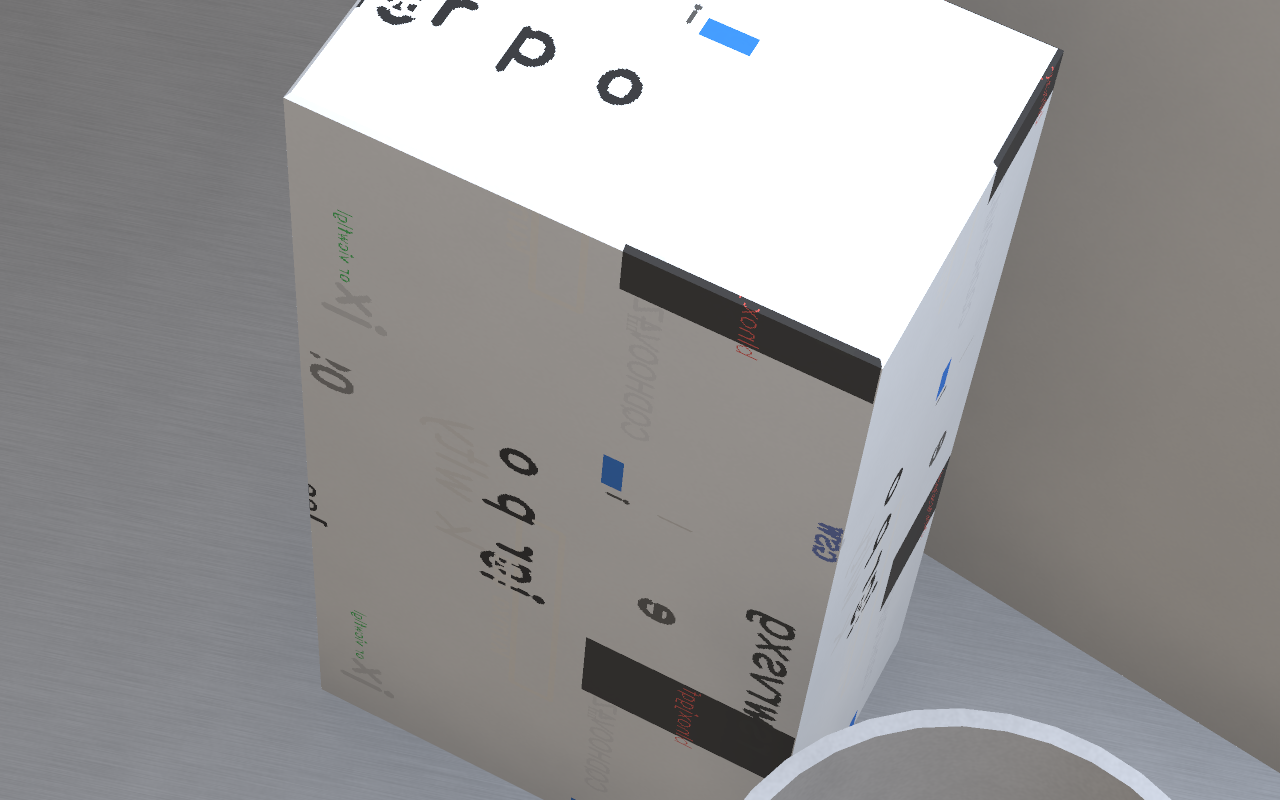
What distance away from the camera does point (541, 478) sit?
0.461 m

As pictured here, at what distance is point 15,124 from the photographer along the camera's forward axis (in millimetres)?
633

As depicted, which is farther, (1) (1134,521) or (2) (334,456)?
(1) (1134,521)

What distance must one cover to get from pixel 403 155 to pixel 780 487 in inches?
2.89

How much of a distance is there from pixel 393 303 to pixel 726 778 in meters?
0.117

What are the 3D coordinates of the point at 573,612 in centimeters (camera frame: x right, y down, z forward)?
(-1.1, 3.5, 49.0)

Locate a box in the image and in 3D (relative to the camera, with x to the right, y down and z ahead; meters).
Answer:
(640,362), at (0.000, -0.005, 0.422)

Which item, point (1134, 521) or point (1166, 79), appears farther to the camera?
point (1134, 521)

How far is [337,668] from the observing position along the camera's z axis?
55.2cm

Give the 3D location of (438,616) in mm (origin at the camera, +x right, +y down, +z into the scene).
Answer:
(-35, 38, 515)

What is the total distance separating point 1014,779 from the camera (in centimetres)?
45.2

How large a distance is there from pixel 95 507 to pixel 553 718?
11.4 centimetres

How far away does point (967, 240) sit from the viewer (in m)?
0.418

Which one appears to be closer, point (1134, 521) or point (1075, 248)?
point (1075, 248)

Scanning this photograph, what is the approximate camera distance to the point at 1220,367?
0.490m

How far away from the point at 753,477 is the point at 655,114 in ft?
0.183

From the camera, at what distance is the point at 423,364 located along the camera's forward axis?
45.1 centimetres

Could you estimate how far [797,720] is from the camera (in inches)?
18.96
